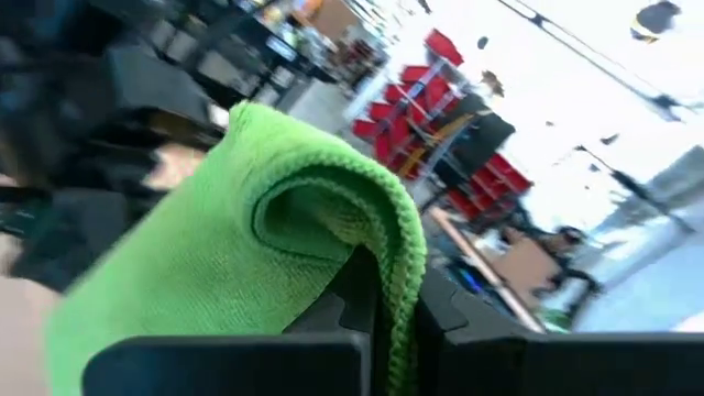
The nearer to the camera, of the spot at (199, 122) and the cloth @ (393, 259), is the cloth @ (393, 259).
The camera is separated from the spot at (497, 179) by 10.7 feet.
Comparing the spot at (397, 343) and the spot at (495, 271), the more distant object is the spot at (495, 271).
